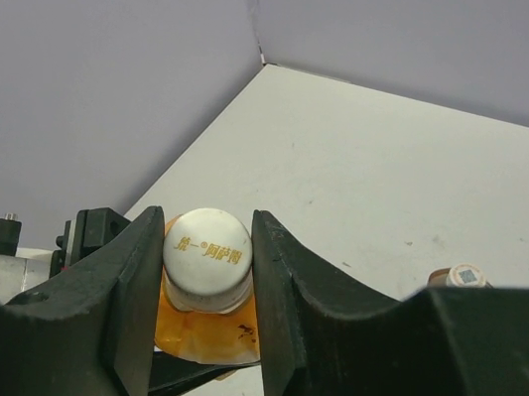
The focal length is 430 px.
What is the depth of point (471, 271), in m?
0.383
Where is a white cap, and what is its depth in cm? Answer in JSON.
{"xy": [207, 251], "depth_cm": 13.2}
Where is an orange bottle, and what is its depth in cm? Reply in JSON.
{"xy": [204, 331], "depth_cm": 15.2}
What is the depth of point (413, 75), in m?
0.755
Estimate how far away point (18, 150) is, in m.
0.616
